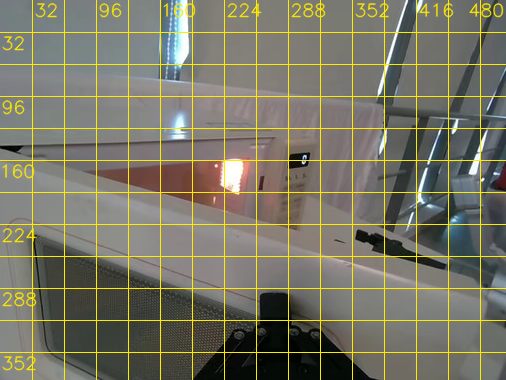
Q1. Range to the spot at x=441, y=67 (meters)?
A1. 2.21m

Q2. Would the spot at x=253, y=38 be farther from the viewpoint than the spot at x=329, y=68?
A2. no

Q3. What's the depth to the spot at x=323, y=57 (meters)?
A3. 1.36m

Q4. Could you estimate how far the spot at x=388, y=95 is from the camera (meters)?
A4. 1.85m

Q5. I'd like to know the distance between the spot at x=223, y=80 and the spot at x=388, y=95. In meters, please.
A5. 1.21m

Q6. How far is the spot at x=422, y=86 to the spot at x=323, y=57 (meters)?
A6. 1.12m

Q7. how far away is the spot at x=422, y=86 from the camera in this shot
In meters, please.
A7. 2.11m

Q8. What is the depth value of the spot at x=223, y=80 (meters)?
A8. 1.05m

